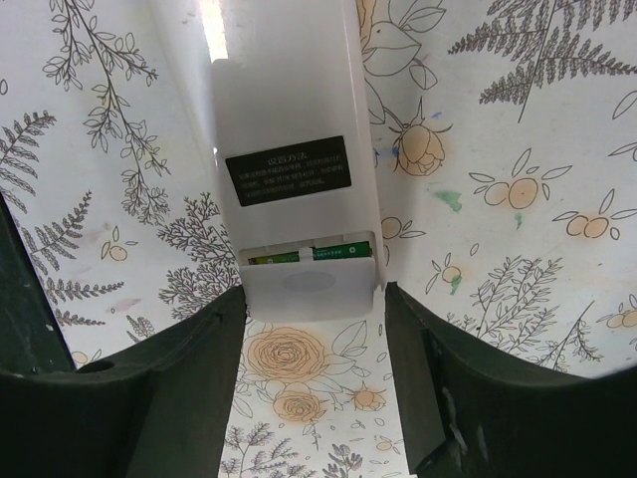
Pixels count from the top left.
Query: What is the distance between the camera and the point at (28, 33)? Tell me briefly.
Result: Approximately 4.6 inches.
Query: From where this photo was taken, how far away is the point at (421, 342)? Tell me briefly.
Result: Roughly 3.7 inches.
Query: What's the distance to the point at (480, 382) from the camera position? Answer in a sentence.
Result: The point at (480, 382) sits about 2.4 inches away.
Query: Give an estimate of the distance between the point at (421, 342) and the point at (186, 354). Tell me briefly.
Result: Around 2.2 inches.
